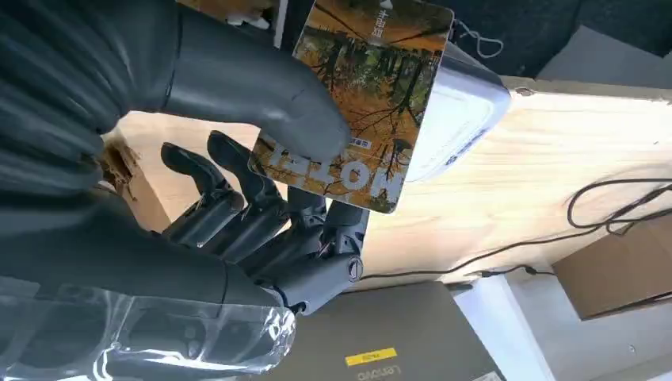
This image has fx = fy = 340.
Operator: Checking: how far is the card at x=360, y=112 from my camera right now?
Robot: 0.124 m.
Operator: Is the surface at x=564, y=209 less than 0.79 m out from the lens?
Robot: Yes.
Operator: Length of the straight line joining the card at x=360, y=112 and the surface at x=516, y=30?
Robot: 1.225 m.
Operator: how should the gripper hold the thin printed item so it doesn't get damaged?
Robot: Pinch it lightly across its flat faces and avoid bending it.
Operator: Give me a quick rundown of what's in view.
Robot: A black robotic hand is holding a card with an autumn tree picture over a light wood surface. A white device sits behind the card, and a dark cable runs across the wood. A grey Lenovo item with a yellow label is at the bottom, with a brown cardboard-coloured box off to the right.
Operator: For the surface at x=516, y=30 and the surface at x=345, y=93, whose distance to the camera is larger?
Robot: The surface at x=516, y=30.
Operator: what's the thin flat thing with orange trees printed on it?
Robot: a hotel key card
